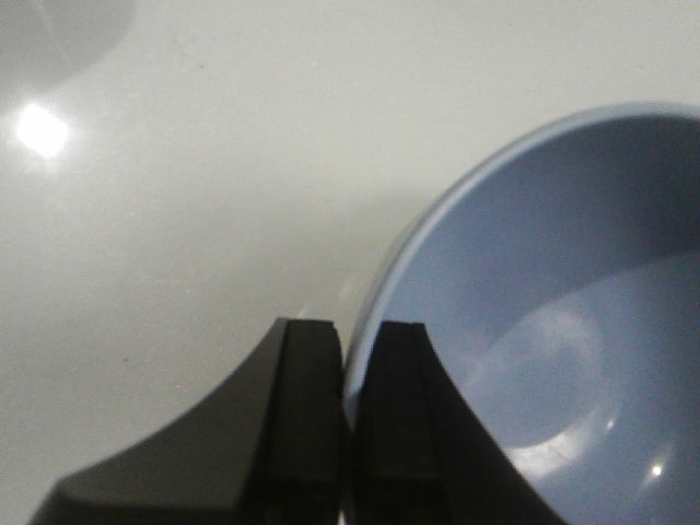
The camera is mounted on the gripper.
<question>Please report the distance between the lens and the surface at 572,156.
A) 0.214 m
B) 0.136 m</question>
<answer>B</answer>
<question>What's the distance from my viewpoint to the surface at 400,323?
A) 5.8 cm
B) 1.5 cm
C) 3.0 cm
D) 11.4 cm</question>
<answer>D</answer>
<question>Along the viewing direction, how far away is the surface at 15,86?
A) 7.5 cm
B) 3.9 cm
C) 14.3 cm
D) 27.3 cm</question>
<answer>D</answer>
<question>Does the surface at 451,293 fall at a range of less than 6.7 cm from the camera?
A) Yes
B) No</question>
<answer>B</answer>
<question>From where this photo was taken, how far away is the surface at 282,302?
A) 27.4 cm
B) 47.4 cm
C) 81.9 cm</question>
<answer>A</answer>
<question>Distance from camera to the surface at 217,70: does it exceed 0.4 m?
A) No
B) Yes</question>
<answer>A</answer>
